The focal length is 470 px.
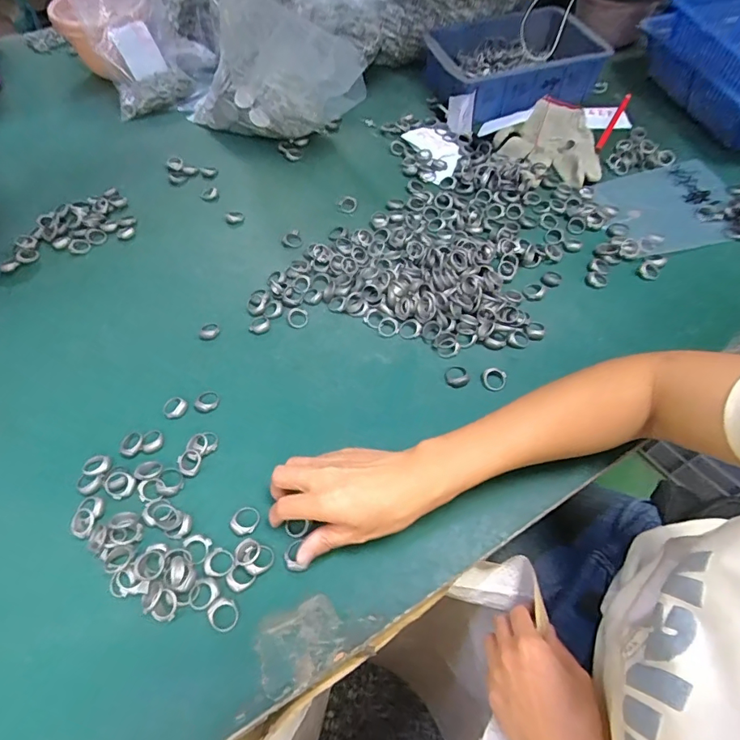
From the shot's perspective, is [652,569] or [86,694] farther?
[652,569]

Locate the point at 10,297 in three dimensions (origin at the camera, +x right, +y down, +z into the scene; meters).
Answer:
(-0.423, -0.085, 0.548)

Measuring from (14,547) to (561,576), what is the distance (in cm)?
50.9

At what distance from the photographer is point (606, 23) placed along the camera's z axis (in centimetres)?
83.3

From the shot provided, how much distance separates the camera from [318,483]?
0.354 m

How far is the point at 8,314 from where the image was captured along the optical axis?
0.533 meters

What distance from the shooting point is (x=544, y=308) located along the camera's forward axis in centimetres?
51.3

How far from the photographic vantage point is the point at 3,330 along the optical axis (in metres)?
0.517

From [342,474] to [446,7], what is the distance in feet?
2.737

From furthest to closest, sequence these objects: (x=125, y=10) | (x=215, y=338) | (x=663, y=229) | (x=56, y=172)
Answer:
(x=125, y=10), (x=56, y=172), (x=663, y=229), (x=215, y=338)

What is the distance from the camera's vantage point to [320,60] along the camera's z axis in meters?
0.622

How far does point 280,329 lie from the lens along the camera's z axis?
50.9cm

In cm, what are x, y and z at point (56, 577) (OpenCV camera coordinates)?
(-25.5, 16.9, 37.9)

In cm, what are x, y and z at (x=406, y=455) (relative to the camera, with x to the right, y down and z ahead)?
(2.9, 6.7, 36.6)

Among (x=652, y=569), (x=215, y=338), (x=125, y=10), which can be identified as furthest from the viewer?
(x=125, y=10)

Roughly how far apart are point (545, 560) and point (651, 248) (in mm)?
382

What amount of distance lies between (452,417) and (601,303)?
0.737 feet

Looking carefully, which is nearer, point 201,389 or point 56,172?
point 201,389

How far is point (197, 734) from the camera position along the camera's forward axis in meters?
0.322

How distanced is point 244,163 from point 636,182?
55.3 cm

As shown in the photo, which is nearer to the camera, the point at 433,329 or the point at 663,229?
the point at 433,329

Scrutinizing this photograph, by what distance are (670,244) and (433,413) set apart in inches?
14.50

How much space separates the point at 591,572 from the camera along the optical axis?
18.60 inches
